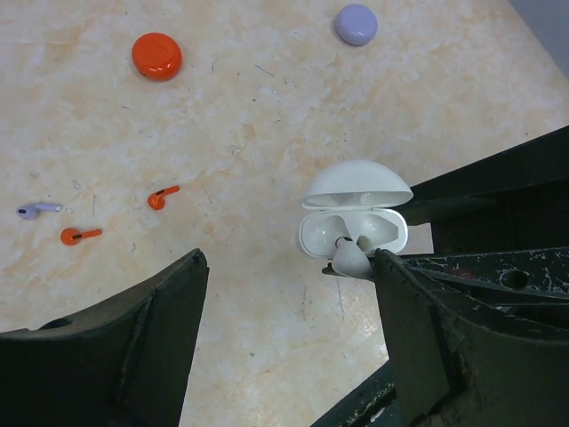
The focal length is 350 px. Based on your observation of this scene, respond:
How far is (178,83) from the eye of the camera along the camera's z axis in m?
0.37

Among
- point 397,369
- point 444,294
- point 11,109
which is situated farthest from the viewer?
point 11,109

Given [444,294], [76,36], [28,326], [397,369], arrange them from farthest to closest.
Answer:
[76,36], [28,326], [397,369], [444,294]

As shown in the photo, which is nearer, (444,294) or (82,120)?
(444,294)

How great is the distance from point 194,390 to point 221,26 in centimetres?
37.9

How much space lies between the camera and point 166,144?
1.148 feet

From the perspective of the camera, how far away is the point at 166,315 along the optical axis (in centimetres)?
10.1

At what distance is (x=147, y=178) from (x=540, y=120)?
488 millimetres

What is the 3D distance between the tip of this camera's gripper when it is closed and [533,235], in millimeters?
110

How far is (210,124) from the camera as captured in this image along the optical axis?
36.3 centimetres

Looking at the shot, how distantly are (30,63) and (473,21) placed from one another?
0.53m

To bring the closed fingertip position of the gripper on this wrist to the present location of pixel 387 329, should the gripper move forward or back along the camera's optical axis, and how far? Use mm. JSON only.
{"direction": "back", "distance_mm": 22}

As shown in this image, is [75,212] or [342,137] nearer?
[75,212]

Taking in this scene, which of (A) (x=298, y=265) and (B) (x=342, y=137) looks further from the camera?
(B) (x=342, y=137)

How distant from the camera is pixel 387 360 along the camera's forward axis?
0.35 metres

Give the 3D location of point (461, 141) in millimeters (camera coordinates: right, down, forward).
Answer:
(210, -88, 419)

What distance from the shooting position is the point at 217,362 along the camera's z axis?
31.8 cm

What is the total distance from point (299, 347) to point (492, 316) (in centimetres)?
27.8

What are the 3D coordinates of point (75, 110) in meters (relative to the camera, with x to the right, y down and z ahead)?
(-0.211, -0.102, 0.340)

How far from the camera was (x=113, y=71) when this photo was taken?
355 mm

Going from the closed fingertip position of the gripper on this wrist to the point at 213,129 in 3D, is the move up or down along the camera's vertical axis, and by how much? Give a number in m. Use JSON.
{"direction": "up", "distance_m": 0.108}

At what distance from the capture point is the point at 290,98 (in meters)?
0.39

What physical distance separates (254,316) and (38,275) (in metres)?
0.20

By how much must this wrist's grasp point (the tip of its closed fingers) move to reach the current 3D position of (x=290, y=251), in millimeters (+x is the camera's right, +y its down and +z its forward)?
(0, 18, 203)

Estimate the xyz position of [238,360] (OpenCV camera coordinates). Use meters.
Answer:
(-0.047, 0.136, 0.322)

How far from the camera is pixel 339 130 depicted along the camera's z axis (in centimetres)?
39.0

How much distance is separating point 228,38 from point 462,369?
1.326ft
